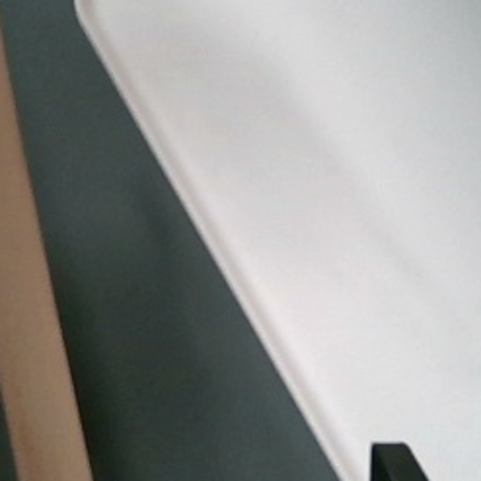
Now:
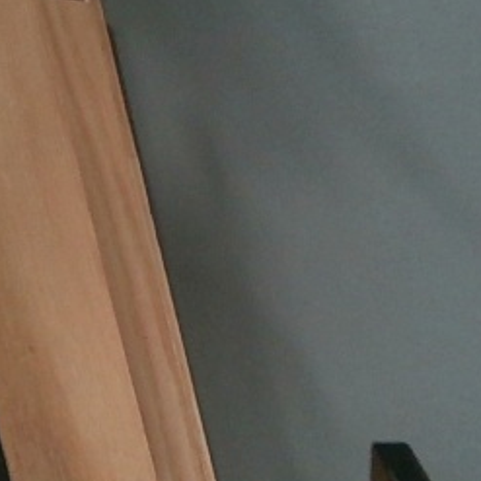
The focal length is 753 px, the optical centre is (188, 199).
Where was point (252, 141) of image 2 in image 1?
out of view
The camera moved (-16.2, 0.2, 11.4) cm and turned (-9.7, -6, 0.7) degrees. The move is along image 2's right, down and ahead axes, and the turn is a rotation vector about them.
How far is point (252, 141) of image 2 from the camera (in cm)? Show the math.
In image 1: out of view, so can't triangulate
Depth ≈ 38.9 cm
